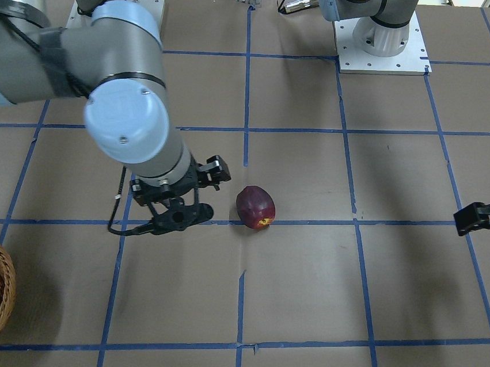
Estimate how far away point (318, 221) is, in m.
0.862
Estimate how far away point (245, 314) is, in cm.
76.1
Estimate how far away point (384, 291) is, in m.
0.796
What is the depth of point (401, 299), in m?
0.791
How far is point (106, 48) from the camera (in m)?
0.441
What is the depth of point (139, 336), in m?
0.735
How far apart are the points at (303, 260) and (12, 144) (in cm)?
70.7
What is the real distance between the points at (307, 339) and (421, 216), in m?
0.358
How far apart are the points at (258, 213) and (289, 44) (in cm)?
54.0
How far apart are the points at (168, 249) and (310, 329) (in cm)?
32.1
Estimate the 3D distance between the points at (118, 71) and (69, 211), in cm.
53.2
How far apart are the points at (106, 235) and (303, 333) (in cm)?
44.2
